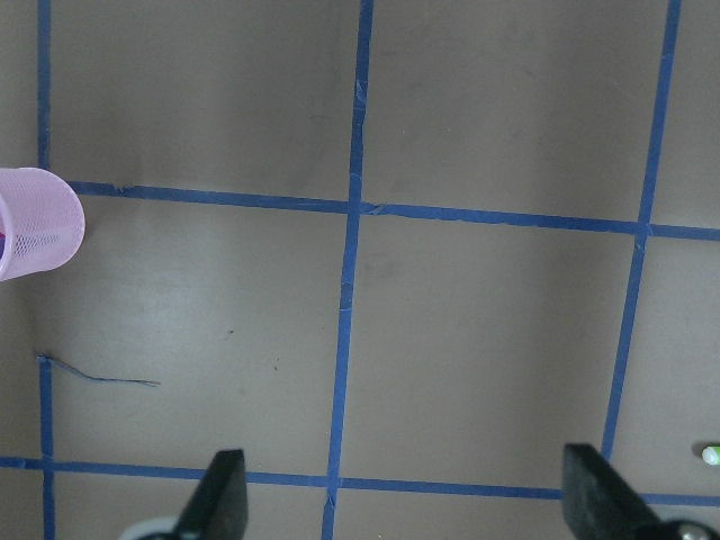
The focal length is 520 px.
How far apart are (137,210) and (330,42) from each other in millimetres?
202

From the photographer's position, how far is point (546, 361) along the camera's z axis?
445 mm

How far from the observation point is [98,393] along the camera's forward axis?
0.440m

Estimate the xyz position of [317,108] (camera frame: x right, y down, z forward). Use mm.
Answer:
(-38, -124, 408)

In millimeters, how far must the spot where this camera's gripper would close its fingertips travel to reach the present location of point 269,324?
290

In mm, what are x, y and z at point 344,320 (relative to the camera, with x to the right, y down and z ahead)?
(-18, 45, 435)

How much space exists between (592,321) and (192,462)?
0.364 metres

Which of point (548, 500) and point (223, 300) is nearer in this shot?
point (223, 300)

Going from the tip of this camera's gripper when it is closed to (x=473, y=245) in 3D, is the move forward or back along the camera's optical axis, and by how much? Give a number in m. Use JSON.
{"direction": "forward", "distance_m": 0.268}

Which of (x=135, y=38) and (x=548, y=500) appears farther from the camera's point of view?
(x=548, y=500)

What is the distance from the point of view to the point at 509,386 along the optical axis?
448 millimetres

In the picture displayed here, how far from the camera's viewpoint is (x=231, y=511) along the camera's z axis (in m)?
0.128

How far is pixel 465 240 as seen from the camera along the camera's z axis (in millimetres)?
427

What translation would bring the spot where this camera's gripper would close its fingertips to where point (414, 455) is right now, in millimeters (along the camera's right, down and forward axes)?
(31, 105, 296)

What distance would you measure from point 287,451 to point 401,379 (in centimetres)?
11.8

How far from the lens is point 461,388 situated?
44.7 cm

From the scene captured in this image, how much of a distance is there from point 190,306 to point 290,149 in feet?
0.503

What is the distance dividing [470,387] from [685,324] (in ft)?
0.626

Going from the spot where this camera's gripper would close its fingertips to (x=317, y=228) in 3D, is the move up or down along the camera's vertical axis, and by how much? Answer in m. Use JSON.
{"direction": "up", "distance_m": 0.091}

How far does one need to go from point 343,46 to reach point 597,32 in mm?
198

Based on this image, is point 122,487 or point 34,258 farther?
point 122,487

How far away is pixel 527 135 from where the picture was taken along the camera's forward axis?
414 millimetres

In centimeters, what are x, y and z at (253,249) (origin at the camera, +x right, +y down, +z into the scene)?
(-9.2, -1.4, 42.4)

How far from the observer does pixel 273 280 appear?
0.428m

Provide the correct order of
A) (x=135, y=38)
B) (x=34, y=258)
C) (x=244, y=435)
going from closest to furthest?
(x=34, y=258), (x=135, y=38), (x=244, y=435)

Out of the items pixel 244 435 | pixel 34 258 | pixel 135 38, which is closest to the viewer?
pixel 34 258

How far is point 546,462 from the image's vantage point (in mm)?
460
